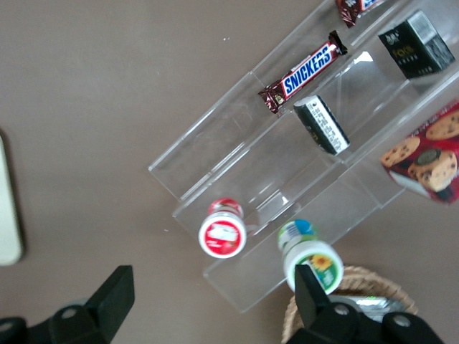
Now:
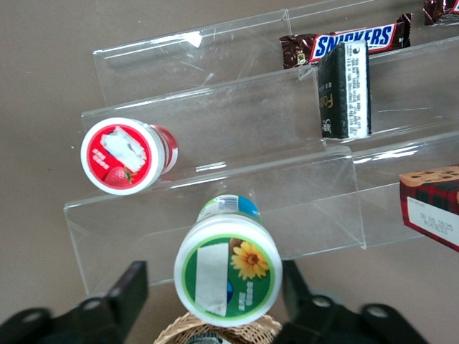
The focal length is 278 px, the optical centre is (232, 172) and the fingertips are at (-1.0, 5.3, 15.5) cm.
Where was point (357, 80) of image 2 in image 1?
[324, 119]
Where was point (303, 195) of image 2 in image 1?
[329, 199]
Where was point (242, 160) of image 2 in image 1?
[280, 189]
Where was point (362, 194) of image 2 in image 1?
[363, 180]
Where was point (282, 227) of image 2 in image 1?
[327, 223]
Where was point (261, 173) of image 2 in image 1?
[299, 200]
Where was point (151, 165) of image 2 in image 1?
[241, 233]
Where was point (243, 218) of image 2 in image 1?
[307, 243]
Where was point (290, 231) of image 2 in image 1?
[333, 222]
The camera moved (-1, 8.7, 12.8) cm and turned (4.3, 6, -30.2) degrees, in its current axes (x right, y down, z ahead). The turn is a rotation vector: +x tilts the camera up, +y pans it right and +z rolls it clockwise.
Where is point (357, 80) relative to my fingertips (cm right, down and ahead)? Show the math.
Same point in image 1: (324, 119)
Lens distortion: small
With the camera's turn undone = (324, 119) rotated by (-4.3, -6, 30.2) degrees = (302, 185)
Disparity in y = 185 - 80 = 105 px
Pixels from centre = 185 - 172 = 13 px
Depth = (focal length * move down - pixels from centre * move ahead) / disparity = (278 * 8.7 - 13 * 12.8) / 105 = (2418.6 - 166.4) / 105 = 2252.2 / 105 = 21.4 cm
Right of the camera = (x - centre x) * depth / focal length = (357 - 232) * 21.4 / 278 = 9.6 cm
Down from the camera = (y - centre y) * depth / focal length = (80 - 172) * 21.4 / 278 = -7.1 cm
From the fingertips = (right, down, depth) - fingertips = (9.6, -7.1, 21.4) - (-1.0, 5.3, 15.5) = (10.6, -12.4, 5.9) cm
Is that point where the fingertips would close? no
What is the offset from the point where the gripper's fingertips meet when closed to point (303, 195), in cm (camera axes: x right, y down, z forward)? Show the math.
Same point in image 1: (329, 199)
Lens distortion: small
With the camera's turn undone = (329, 199) rotated by (-4.3, -6, 30.2) degrees = (268, 256)
Disparity in y = 256 - 195 = 61 px
Pixels from centre = 256 - 172 = 84 px
Depth = (focal length * move down - pixels from centre * move ahead) / disparity = (278 * 8.7 - 84 * 12.8) / 61 = (2418.6 - 1075.2) / 61 = 1343.4 / 61 = 22.0 cm
Right of the camera = (x - centre x) * depth / focal length = (303 - 232) * 22.0 / 278 = 5.6 cm
Down from the camera = (y - centre y) * depth / focal length = (195 - 172) * 22.0 / 278 = 1.8 cm
From the fingertips = (right, down, depth) - fingertips = (5.6, 1.8, 22.0) - (-1.0, 5.3, 15.5) = (6.6, -3.5, 6.5) cm
Is that point where the fingertips would close? no
